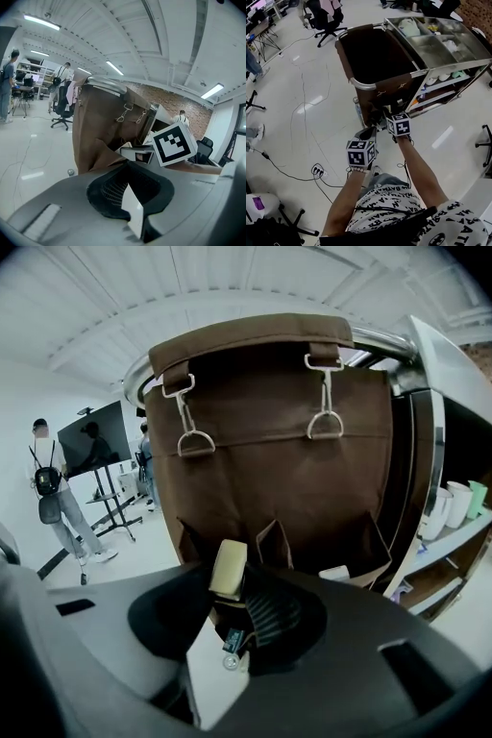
Of the spot at (268, 466) and the cream block at pixel (230, 566), the one farther from the camera is the spot at (268, 466).
Looking through the camera, the spot at (143, 517) is about 2128mm away.
The distance from the camera to the spot at (121, 531) is 1690mm.
Measured in 3D, the distance from the cream block at pixel (230, 566) to the spot at (175, 387) is 134mm.
The spot at (143, 517) and the spot at (258, 423) sit about 2731mm from each other.
The depth at the spot at (175, 387) is 83mm.
The offset in depth of the spot at (302, 485) relative to the spot at (258, 423) is 23mm.
